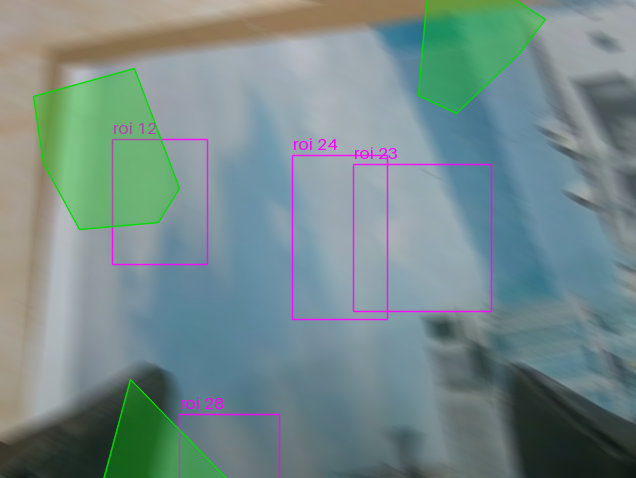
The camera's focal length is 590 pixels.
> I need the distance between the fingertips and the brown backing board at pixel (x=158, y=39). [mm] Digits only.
227
